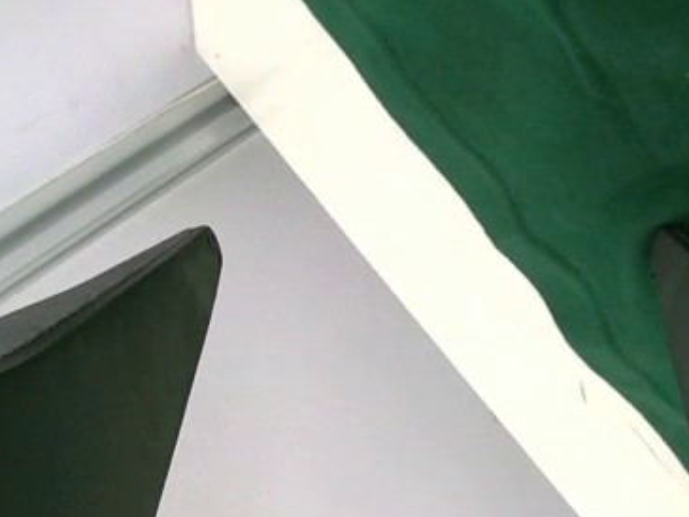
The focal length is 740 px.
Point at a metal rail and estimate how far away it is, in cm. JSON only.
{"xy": [40, 238], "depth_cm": 34.3}
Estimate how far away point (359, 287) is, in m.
0.391
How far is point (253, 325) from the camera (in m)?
0.372
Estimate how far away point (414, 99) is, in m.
0.194
